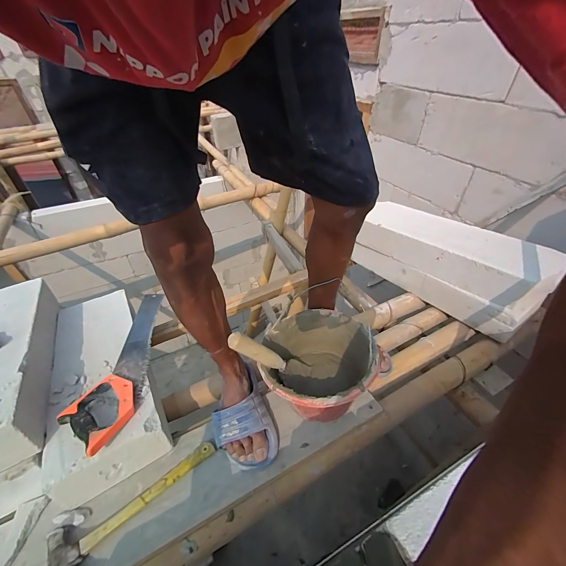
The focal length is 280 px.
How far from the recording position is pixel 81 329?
0.799 metres

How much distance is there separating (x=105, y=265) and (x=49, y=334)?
1376 millimetres

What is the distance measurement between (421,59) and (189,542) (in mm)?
1611

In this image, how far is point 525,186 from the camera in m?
0.916

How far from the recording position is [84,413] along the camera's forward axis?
1.728 feet

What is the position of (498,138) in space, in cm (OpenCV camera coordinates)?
(73.2, -49.1, 95.4)

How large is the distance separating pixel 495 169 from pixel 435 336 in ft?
2.178

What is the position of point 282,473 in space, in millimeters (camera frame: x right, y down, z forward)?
(-2, 370, 546)

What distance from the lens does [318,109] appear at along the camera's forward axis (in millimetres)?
379

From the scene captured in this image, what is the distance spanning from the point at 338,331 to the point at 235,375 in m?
0.258

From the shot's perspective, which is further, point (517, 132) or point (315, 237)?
point (517, 132)

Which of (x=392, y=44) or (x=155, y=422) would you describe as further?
(x=392, y=44)

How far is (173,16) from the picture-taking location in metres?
0.135

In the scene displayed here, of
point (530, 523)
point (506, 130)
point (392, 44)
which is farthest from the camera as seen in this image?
point (392, 44)

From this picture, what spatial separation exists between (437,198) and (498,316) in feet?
2.142

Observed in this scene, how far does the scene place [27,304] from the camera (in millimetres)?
760

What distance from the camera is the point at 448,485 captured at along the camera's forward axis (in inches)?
12.58

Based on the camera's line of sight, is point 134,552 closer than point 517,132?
Yes

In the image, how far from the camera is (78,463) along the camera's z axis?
49.3cm

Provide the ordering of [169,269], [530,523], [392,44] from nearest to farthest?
[530,523] → [169,269] → [392,44]

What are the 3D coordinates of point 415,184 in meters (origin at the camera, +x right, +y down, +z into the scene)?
(0.599, -0.444, 1.270)

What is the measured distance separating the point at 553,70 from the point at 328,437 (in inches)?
25.07

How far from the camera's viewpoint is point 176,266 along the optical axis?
364 millimetres
